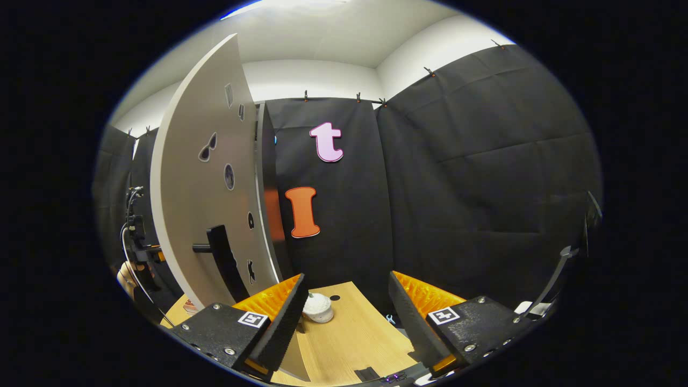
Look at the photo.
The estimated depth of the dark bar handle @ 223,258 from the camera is 0.115 m.
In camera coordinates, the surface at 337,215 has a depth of 1.010 m.
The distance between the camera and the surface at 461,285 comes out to 0.614 m.
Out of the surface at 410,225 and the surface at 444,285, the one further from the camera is the surface at 410,225.
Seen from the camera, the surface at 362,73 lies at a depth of 1.655 m.
